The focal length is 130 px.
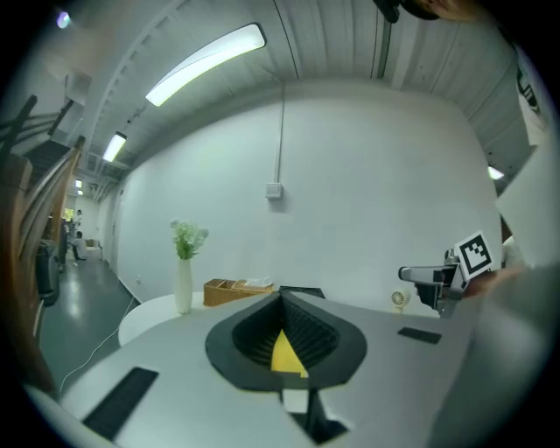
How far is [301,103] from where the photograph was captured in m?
0.83

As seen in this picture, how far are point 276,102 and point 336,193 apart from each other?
3.244 ft

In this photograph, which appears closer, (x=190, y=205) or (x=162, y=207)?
(x=190, y=205)

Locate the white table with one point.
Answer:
[144, 314]

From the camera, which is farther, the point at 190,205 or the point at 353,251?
the point at 190,205

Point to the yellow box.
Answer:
(286, 354)

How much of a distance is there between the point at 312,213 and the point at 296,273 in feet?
1.07

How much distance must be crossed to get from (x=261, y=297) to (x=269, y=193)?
0.68 meters

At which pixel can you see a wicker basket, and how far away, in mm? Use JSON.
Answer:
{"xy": [234, 290], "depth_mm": 494}

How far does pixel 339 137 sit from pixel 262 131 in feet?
1.84

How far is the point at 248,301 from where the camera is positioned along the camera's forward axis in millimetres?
92

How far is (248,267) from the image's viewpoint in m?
0.75

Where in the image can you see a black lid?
[303, 290]

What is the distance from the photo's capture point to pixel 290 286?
0.63 meters

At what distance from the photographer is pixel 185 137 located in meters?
1.24

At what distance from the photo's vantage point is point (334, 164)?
69.3 cm

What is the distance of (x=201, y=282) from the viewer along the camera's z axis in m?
0.83

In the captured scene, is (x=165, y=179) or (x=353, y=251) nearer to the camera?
(x=353, y=251)

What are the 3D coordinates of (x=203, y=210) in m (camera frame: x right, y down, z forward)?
(-0.582, -0.115, 0.920)

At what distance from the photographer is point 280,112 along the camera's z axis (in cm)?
86.9

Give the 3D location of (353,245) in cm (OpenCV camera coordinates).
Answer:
(37.1, 10.0, 60.9)
